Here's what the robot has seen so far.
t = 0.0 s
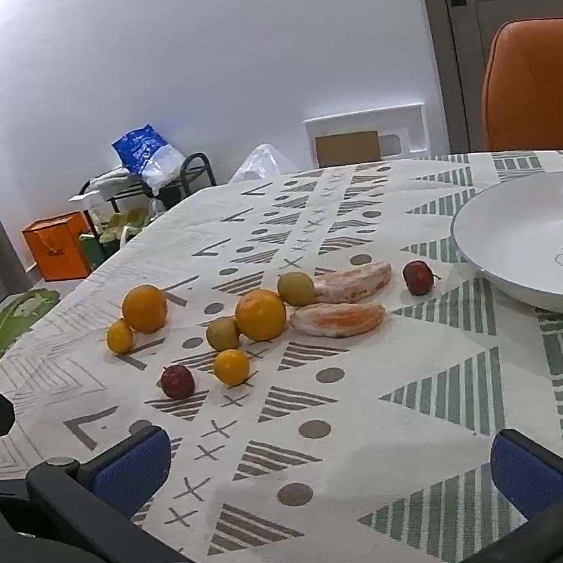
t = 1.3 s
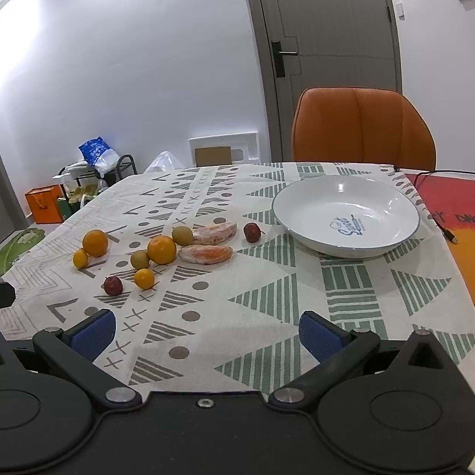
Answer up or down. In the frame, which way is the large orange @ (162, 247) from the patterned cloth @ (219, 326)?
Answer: Up.
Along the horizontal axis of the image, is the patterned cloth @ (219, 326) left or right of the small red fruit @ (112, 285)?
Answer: Right.
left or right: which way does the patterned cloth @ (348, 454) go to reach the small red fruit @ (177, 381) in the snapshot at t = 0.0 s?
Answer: Left.
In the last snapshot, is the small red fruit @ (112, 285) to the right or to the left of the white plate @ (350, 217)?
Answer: Left.
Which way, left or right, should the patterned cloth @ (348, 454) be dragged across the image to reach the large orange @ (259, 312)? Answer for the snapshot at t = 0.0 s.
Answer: Left.
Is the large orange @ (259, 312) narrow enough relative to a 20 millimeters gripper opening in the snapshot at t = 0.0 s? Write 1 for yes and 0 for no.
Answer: 0
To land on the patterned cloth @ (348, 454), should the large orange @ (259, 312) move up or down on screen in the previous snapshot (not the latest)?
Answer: Down.
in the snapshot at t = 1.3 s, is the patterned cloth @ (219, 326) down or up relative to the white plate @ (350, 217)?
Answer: Down.
